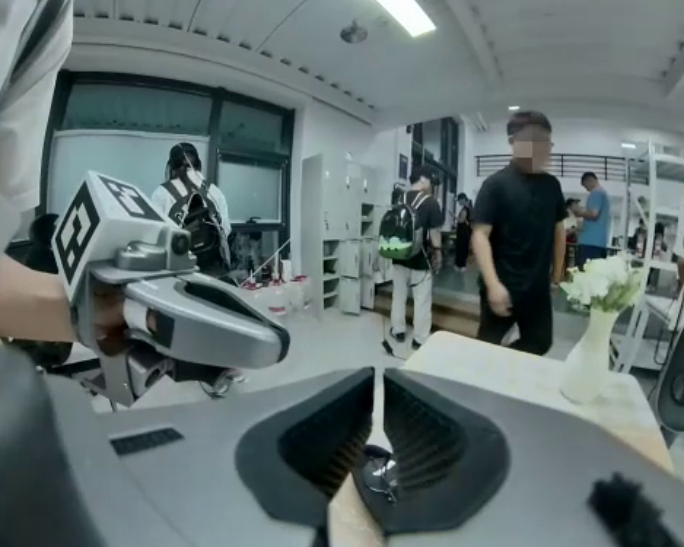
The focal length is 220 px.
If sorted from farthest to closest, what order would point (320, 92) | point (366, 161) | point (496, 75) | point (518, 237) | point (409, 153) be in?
point (409, 153) → point (366, 161) → point (320, 92) → point (496, 75) → point (518, 237)

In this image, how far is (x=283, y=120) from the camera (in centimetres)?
251.3

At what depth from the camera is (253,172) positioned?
2409mm

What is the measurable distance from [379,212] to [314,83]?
5.948 ft

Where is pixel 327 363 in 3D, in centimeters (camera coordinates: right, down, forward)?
(-13.4, 74.7, 178.0)

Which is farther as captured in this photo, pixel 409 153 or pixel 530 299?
pixel 409 153

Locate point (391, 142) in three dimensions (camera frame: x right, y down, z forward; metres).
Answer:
(0.789, -2.261, 3.326)

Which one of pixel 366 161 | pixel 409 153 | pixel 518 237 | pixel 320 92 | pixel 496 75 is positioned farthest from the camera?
pixel 409 153

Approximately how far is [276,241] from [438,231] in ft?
6.688

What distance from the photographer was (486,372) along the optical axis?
0.425 meters

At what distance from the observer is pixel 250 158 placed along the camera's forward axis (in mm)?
2332

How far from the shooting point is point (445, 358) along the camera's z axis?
508mm

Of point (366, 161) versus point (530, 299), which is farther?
point (366, 161)

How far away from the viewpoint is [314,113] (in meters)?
2.340

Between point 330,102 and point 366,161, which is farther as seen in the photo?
point 366,161

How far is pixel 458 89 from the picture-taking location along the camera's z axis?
6.327 ft

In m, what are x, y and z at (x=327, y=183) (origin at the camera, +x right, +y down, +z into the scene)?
(-0.174, -0.953, 2.235)

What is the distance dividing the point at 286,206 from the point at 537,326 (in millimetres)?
2750

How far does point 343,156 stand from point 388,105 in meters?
1.344

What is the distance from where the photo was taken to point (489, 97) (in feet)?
5.590

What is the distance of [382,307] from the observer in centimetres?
272.3

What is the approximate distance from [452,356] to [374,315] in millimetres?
2127

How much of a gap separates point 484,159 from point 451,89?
8.433ft
